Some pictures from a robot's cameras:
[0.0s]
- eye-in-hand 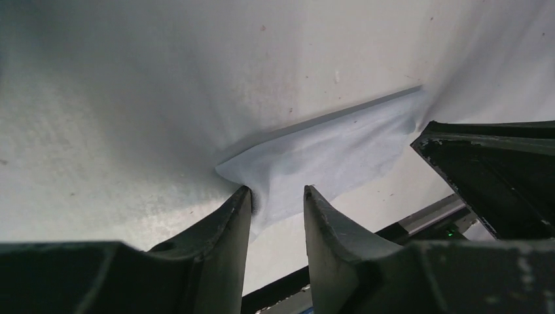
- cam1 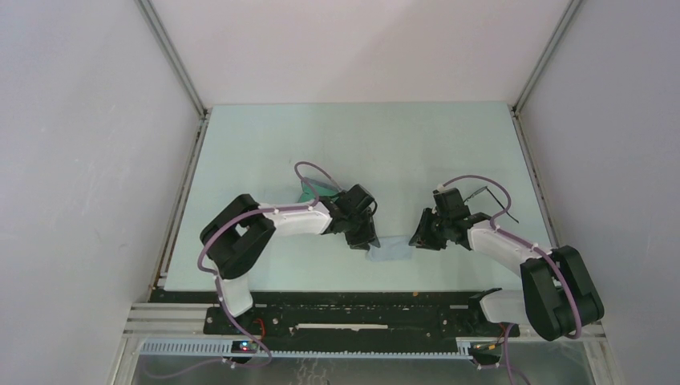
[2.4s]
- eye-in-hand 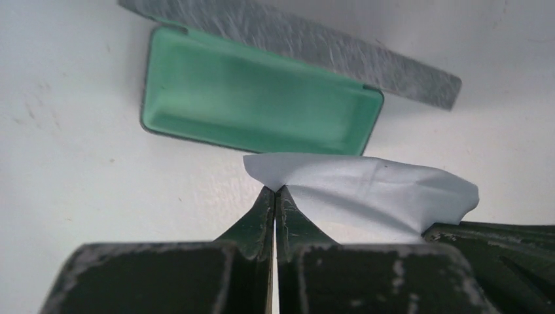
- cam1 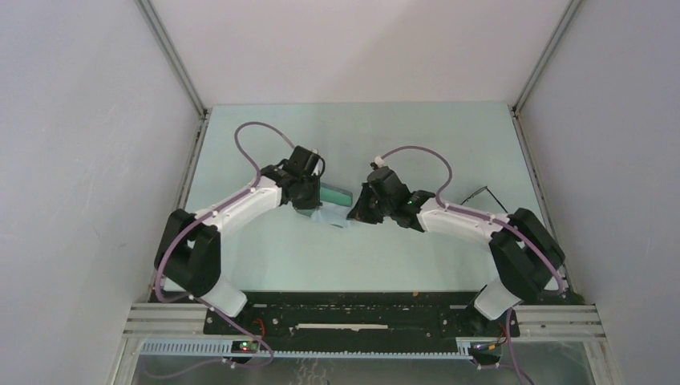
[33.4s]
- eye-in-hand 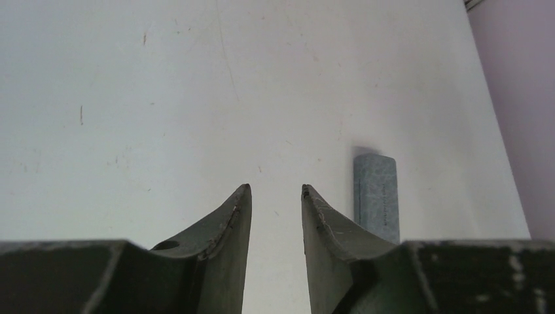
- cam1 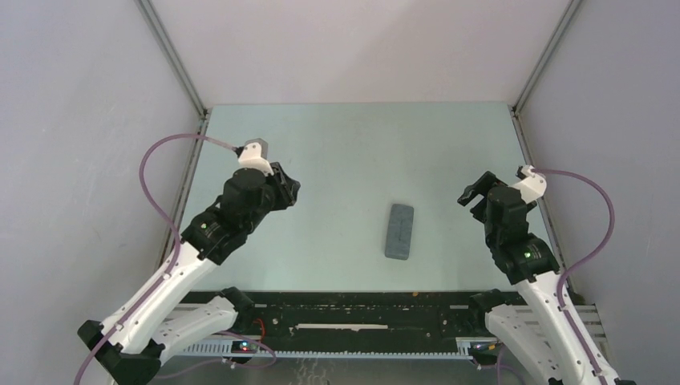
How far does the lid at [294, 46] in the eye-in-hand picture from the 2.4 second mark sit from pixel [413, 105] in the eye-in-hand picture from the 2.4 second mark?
Looks like 15.5 cm.
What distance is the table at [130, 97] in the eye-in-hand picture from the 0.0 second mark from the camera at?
About 9.5 cm.
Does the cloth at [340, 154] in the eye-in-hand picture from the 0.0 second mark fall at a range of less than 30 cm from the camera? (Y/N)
Y
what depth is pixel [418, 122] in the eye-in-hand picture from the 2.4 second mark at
23.8 cm from the camera.
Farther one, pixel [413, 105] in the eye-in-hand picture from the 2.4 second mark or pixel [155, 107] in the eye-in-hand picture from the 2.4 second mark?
I'd go with pixel [413, 105] in the eye-in-hand picture from the 2.4 second mark.
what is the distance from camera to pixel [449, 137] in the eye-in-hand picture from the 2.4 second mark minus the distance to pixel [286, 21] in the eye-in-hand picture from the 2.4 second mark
It's 13.7 cm farther away.
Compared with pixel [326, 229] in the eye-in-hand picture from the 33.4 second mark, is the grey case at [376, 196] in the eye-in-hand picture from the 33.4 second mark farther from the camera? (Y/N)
Y
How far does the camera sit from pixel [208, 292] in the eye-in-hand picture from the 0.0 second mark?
6.0 cm or so.
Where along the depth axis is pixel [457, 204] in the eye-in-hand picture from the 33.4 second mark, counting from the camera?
About 56.7 cm from the camera.
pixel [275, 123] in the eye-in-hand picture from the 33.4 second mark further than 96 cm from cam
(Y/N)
N
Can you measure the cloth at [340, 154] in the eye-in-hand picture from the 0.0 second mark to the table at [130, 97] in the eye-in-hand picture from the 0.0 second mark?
It comes to 11.6 cm.
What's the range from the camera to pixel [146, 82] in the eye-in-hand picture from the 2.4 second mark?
Somewhere near 18.1 cm.
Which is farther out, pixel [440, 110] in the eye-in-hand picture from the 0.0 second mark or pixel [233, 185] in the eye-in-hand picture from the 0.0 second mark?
My answer is pixel [440, 110] in the eye-in-hand picture from the 0.0 second mark.
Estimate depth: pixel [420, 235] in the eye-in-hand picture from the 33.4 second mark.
Depth: 51.2 cm.
